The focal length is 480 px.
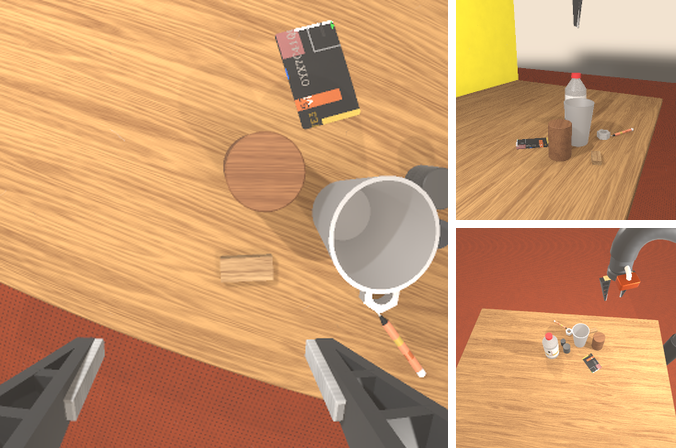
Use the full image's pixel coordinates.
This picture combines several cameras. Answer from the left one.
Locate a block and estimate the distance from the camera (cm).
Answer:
(246, 268), 40.7 cm

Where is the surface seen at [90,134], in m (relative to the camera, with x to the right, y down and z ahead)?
(-0.115, -0.077, 0.397)

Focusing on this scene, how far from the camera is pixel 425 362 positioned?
1.437 feet

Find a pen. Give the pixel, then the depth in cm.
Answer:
(402, 346), 42.6 cm

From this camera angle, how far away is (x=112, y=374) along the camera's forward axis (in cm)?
117.3

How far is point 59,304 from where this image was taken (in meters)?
0.422

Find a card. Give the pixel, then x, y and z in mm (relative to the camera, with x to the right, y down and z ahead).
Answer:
(317, 75), at (80, -126, 391)

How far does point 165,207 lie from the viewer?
16.08 inches

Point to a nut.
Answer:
(381, 302)

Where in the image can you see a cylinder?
(264, 171)

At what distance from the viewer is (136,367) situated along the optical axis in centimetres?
117.0

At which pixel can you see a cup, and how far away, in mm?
(378, 231), 386 mm

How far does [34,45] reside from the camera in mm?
383

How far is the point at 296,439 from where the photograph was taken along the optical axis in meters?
1.214

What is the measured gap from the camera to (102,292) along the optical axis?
42.0cm
